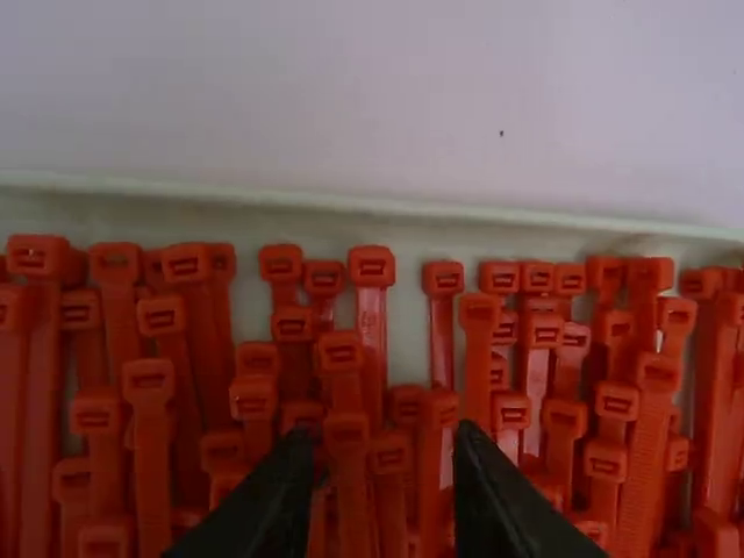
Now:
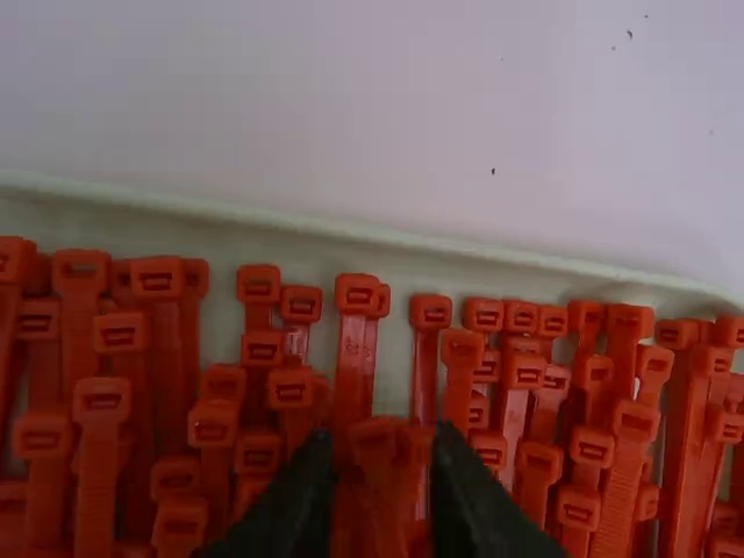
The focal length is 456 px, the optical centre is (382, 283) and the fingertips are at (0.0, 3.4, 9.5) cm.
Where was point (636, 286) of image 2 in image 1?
[655, 238]
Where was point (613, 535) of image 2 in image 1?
[642, 486]
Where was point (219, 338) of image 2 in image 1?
[250, 316]
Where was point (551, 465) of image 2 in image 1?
[576, 421]
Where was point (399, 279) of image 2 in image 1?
[411, 248]
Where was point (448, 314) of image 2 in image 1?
[460, 279]
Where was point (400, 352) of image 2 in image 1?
[416, 320]
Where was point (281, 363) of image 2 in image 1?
[311, 336]
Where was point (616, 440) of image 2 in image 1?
[641, 392]
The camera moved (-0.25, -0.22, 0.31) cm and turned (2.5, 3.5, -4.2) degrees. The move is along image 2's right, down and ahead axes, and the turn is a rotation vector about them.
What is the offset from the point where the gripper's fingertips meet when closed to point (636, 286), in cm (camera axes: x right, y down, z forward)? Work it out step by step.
Same point in image 1: (655, 238)
Lens distortion: small
Without the rotation = (655, 238) rotated by (-2.5, -3.5, 4.2) degrees = (620, 278)
Parallax in x = 620 - 636 = -16 px
Pixels from centre = 620 - 382 = 238 px
Depth = (focal length · move right - pixels from centre · move ahead) / parallax = (456 · (-0.25) - 238 · 0.31) / (-16) = (-114 - 73.78) / (-16) = -187.78 / (-16) = 11.7 cm
Right of the camera = (x - centre x) · depth / focal length = (636 - 382) · 11.7 / 456 = 6.5 cm
Down from the camera = (y - centre y) · depth / focal length = (286 - 283) · 11.7 / 456 = 0.1 cm
Offset = (right, down, depth) - fingertips = (6.5, 0.1, 11.7) - (0.0, 3.4, 9.5) = (6.5, -3.3, 2.2) cm
Between the fingers? no
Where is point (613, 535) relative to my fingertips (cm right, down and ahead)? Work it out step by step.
Same point in image 1: (642, 486)
Lens distortion: small
Without the rotation = (642, 486) rotated by (-2.5, -3.5, 4.2) degrees = (595, 521)
Parallax in x = 595 - 613 = -18 px
Pixels from centre = 595 - 382 = 213 px
Depth = (focal length · move right - pixels from centre · move ahead) / parallax = (456 · (-0.25) - 213 · 0.31) / (-18) = (-114 - 66.03) / (-18) = -180.03 / (-18) = 10.0 cm
Right of the camera = (x - centre x) · depth / focal length = (613 - 382) · 10.0 / 456 = 5.1 cm
Down from the camera = (y - centre y) · depth / focal length = (535 - 283) · 10.0 / 456 = 5.5 cm
Offset = (right, down, depth) - fingertips = (5.1, 5.5, 10.0) - (0.0, 3.4, 9.5) = (5.1, 2.1, 0.5) cm
Between the fingers? no
